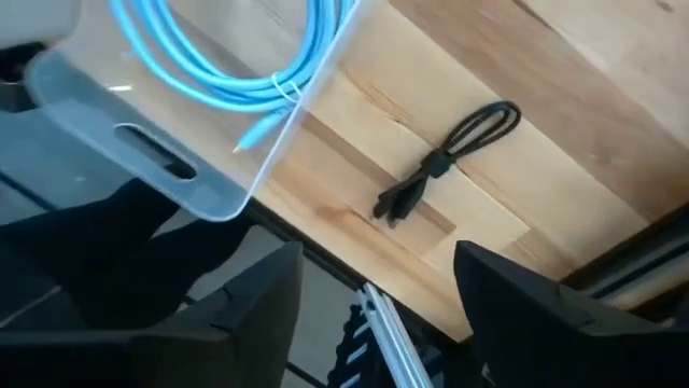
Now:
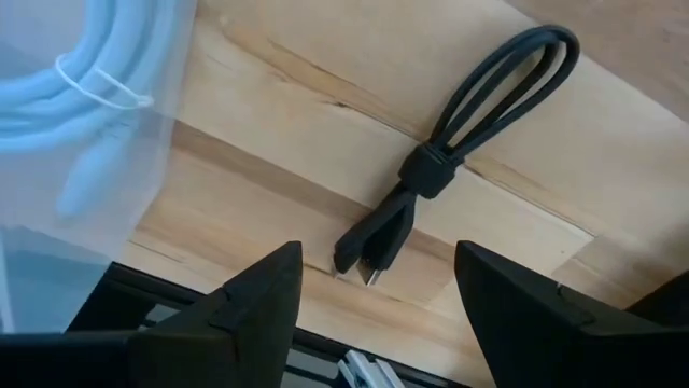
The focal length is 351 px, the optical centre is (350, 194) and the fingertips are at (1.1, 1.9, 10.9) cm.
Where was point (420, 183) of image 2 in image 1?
[431, 169]
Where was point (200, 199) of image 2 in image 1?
[306, 159]
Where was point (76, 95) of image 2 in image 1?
[275, 91]
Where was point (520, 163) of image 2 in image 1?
[487, 170]
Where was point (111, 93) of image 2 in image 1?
[291, 93]
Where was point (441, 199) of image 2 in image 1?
[441, 183]
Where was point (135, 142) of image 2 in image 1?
[285, 119]
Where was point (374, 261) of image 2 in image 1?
[396, 213]
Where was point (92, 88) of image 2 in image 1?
[284, 89]
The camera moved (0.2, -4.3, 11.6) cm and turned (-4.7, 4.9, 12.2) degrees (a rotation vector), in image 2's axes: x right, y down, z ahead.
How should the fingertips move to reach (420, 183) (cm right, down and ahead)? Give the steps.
In image 1: (431, 169)
Lens distortion: small
With the camera's turn undone = (431, 169) rotated by (4.7, -4.9, -12.2) degrees = (391, 127)
Disparity in y = 127 − 183 = -56 px
Pixels from centre = 127 − 194 = -67 px
Depth = (focal length × move down − pixels from centre × move ahead) ÷ disparity = (351 × (-4.3) − (-67) × 11.6) ÷ (-56) = (-1509.3 − (-777.2)) ÷ (-56) = -732.1 ÷ (-56) = 13.1 cm
Right of the camera = (x − centre x) × depth ÷ focal length = (420 − 350) × 13.1 ÷ 351 = 2.6 cm
Down from the camera = (y − centre y) × depth ÷ focal length = (183 − 194) × 13.1 ÷ 351 = -0.4 cm
Offset = (right, down, depth) − fingertips = (2.6, -0.4, 13.1) − (1.1, 1.9, 10.9) = (1.5, -2.3, 2.2) cm
If I closed now, would that point be between the fingertips? no
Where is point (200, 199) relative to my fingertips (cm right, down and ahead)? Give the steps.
In image 1: (306, 159)
Lens distortion: small
With the camera's turn undone = (306, 159) rotated by (4.7, -4.9, -12.2) degrees = (265, 143)
Disparity in x = 265 − 200 = 65 px
Pixels from centre = 265 − 350 = -85 px
Depth = (focal length × move right − pixels from centre × move ahead) ÷ disparity = (351 × 0.2 − (-85) × 11.6) ÷ 65 = (70.2 − (-986)) ÷ 65 = 1056.2 ÷ 65 = 16.2 cm
Right of the camera = (x − centre x) × depth ÷ focal length = (200 − 350) × 16.2 ÷ 351 = -6.9 cm
Down from the camera = (y − centre y) × depth ÷ focal length = (199 − 194) × 16.2 ÷ 351 = 0.2 cm
Offset = (right, down, depth) − fingertips = (-6.9, 0.2, 16.2) − (1.1, 1.9, 10.9) = (-8.0, -1.7, 5.3) cm
If I closed now, would that point be between the fingertips? no
